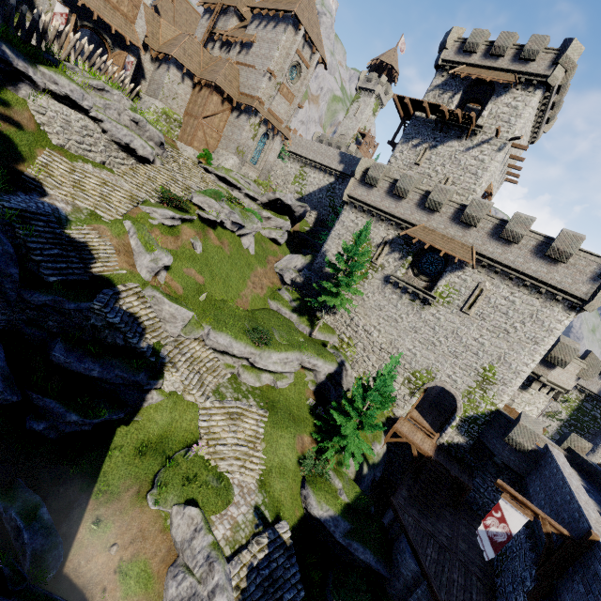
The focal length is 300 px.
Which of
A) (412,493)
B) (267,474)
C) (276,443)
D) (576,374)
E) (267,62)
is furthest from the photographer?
(267,62)

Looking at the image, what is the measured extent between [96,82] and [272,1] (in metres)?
22.6

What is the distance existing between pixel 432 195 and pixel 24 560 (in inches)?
1172

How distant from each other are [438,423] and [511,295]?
12.3 meters

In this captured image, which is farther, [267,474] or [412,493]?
[412,493]

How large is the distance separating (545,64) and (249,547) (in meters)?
40.6

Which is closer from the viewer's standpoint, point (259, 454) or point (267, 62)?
point (259, 454)

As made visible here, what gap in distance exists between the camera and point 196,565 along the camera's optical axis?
11.6 metres

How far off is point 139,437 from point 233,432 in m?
4.82

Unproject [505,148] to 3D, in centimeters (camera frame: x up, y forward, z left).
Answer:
(1379, 2733, -1866)

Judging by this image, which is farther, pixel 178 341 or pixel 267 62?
pixel 267 62

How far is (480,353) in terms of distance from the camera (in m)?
22.8

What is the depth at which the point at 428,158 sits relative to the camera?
30.5 metres

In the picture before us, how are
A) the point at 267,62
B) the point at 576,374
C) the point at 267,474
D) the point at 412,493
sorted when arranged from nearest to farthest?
the point at 267,474 < the point at 412,493 < the point at 576,374 < the point at 267,62

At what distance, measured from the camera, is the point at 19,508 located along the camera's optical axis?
1060 cm

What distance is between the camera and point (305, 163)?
47219 millimetres

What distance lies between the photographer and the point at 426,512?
1912 cm

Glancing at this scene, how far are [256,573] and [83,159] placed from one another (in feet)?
85.4

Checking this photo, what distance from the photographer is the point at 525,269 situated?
21.3 m

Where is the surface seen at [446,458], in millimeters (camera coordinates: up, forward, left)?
(-11757, 22328, -10850)

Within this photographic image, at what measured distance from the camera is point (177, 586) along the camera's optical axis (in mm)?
11289

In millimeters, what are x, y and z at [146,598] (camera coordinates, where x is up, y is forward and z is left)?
(-11325, 11414, 5832)

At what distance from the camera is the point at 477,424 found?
2267 centimetres
